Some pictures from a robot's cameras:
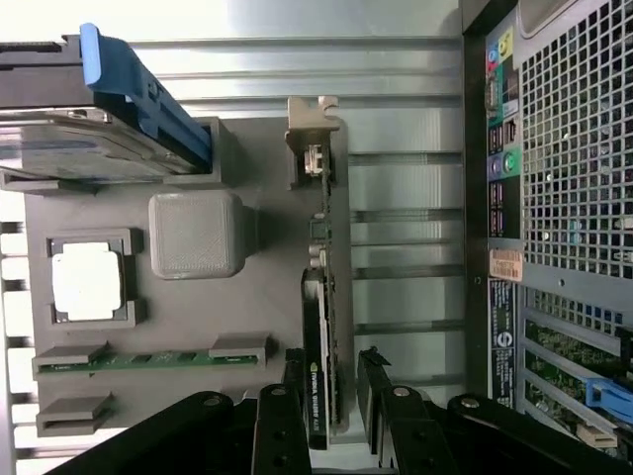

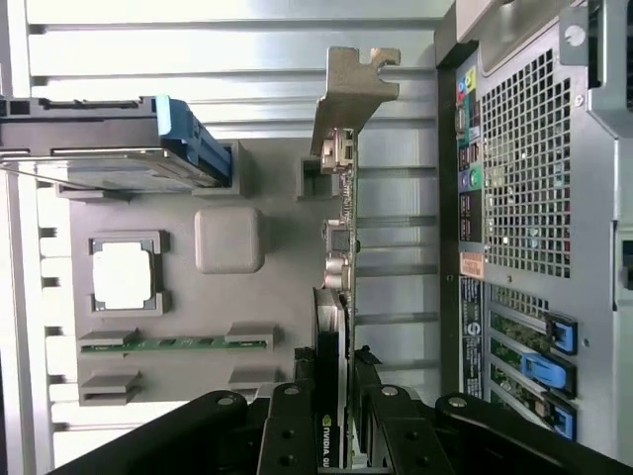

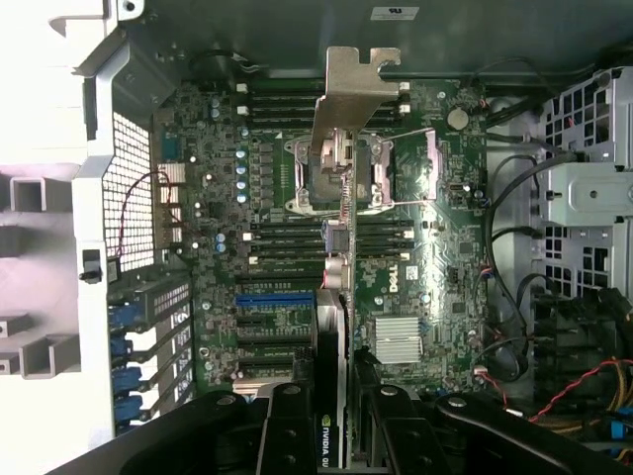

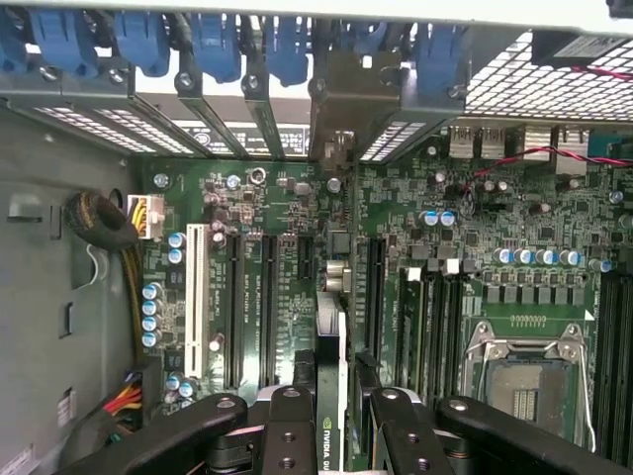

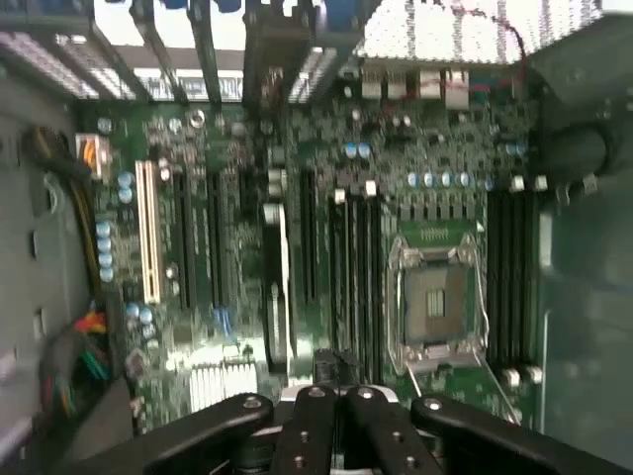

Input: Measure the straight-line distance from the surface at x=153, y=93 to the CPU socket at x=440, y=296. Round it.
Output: My estimate is 24 cm.
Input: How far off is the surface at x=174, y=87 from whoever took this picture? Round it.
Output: Looks like 22 cm.
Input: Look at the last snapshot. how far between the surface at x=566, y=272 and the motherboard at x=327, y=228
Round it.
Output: It comes to 18 cm.
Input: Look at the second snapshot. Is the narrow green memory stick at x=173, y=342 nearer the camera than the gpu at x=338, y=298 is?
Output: no
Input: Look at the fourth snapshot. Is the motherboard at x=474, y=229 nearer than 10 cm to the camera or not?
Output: no
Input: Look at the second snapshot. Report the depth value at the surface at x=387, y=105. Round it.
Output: It's roughly 32 cm from the lens.
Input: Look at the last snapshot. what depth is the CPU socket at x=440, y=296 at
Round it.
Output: About 29 cm.
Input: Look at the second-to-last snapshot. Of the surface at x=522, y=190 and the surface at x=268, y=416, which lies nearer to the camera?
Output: That's the surface at x=268, y=416.
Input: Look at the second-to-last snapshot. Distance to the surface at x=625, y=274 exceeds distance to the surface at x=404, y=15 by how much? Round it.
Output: About 14 cm further away.
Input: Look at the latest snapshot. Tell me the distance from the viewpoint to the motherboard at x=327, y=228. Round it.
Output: The camera is 27 cm from the motherboard at x=327, y=228.
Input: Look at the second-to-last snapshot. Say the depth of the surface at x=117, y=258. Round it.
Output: That's 21 cm.
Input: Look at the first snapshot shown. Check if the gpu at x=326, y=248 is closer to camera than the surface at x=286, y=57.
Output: yes
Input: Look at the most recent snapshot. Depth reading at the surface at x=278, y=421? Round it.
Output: I'd say 10 cm.
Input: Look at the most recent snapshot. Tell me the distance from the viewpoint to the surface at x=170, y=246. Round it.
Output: Roughly 25 cm.
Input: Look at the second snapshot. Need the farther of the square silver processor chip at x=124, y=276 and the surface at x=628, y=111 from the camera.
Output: The square silver processor chip at x=124, y=276, by depth.
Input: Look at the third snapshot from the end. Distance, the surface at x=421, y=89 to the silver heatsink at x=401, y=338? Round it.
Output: The distance is about 24 cm.
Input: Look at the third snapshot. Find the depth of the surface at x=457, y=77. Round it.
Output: I'd estimate 37 cm.
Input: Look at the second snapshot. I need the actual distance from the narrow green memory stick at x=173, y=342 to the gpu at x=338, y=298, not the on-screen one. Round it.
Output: Somewhere around 20 cm.
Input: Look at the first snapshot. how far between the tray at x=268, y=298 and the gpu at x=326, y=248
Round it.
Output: Approximately 9 cm.
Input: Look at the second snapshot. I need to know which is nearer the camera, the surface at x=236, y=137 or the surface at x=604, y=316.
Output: The surface at x=604, y=316 is closer.
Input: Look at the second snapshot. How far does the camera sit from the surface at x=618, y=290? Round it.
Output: It's about 15 cm away.
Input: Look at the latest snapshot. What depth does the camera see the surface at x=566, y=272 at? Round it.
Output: I'd estimate 29 cm.
